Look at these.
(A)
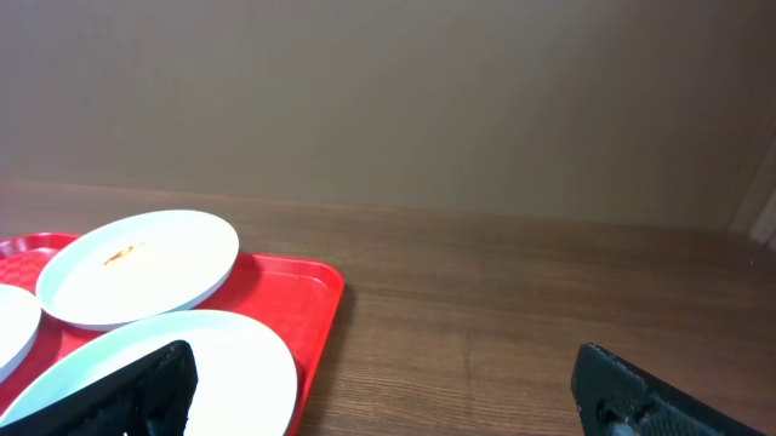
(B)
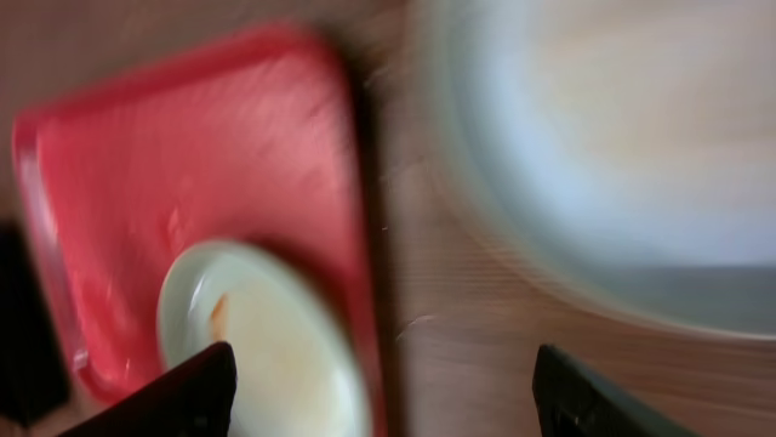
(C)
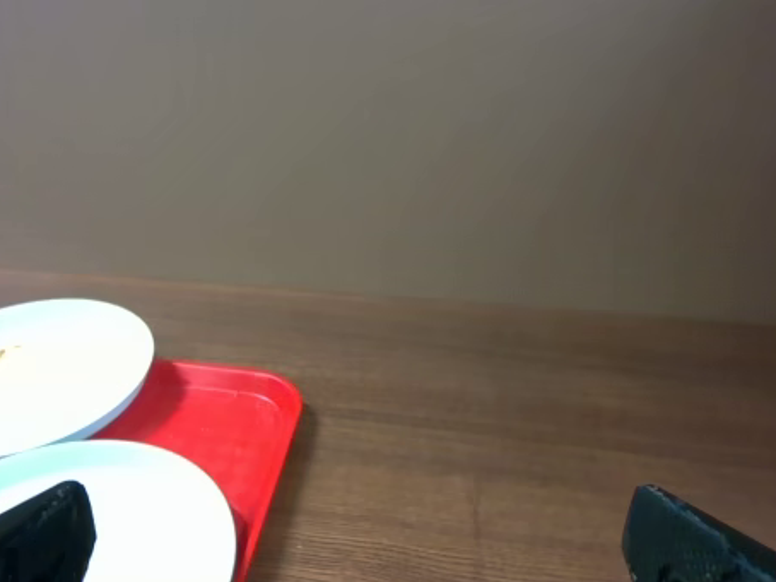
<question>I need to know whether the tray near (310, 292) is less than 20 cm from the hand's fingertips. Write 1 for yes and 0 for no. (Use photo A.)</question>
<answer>0</answer>
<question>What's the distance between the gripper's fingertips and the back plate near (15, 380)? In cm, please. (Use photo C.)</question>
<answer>~41.6 cm</answer>
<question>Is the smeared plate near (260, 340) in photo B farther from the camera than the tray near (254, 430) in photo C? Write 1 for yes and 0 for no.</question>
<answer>0</answer>
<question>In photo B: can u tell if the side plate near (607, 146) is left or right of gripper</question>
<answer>right</answer>
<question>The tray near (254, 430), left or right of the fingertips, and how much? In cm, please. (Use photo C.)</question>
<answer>7.7 cm to the left</answer>
